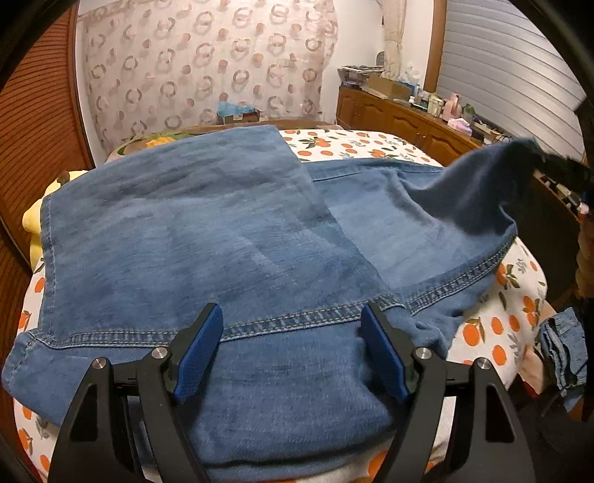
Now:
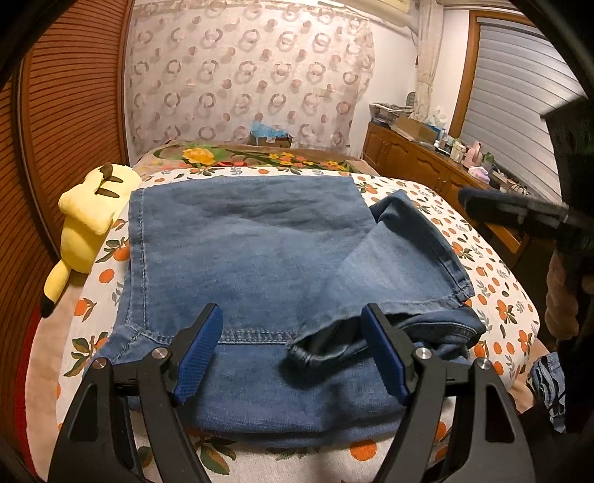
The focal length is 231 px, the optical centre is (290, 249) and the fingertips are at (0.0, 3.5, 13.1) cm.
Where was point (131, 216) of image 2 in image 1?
[43, 222]
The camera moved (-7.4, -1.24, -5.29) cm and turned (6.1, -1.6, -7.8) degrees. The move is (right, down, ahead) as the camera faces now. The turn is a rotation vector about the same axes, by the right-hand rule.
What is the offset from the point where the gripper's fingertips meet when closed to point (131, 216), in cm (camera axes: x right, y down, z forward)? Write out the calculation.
Match in image 1: (43, 222)
Lens distortion: too large to triangulate
Depth by eye ≈ 18.0 cm
Right of the camera ≈ -15.2 cm
Down from the camera ≈ -3.2 cm
From the fingertips = (right, down, depth) − fingertips = (-15.2, -3.2, 18.0) − (0.0, 3.5, 13.1) = (-15.2, -6.7, 4.9) cm
Would the fingertips close on that exact spot? no
